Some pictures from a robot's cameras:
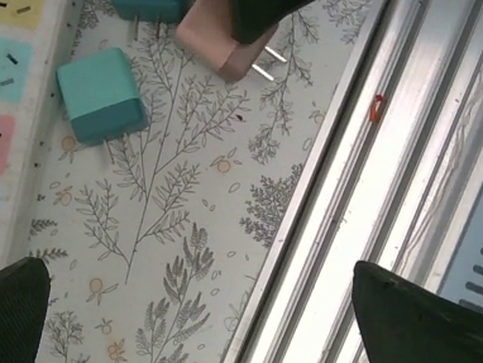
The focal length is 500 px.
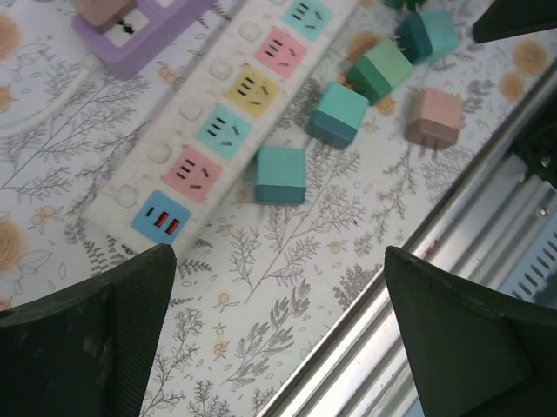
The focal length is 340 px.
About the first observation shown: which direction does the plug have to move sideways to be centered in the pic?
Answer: right
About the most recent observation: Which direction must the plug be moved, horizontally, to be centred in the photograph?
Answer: left
